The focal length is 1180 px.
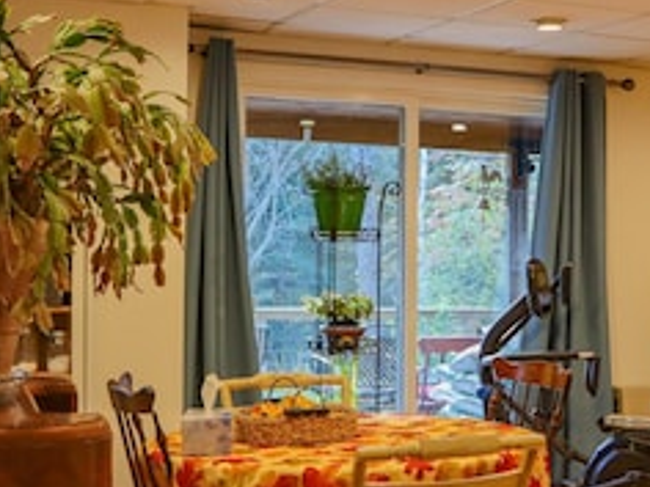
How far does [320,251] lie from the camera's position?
6123mm

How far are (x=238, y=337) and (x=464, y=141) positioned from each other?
1.71 m

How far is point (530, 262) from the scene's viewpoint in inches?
229

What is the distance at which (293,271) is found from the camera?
6072 mm

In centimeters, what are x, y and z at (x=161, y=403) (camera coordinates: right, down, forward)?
(-70, 70, 532)

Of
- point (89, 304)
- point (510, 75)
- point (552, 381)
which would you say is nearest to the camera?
point (552, 381)

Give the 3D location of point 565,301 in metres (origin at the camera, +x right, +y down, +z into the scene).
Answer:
(1.29, 0.31, 6.23)

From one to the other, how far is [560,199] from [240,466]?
3.63m

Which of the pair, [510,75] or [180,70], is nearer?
[180,70]

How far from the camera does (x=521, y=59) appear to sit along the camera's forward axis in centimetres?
637

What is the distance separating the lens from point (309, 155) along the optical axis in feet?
20.1

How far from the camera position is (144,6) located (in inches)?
207

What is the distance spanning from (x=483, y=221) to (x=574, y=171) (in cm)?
57

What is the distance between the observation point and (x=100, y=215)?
1.72 m

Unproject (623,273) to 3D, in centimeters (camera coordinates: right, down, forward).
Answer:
(168, 17, 649)

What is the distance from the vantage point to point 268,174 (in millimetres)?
6055

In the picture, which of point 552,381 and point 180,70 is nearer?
point 552,381

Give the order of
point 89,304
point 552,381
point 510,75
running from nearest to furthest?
point 552,381 < point 89,304 < point 510,75

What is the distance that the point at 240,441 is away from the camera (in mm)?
3416

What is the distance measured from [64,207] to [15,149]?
11 centimetres

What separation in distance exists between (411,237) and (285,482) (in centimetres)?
331

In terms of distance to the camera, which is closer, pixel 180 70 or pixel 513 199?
pixel 180 70

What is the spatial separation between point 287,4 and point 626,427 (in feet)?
8.26
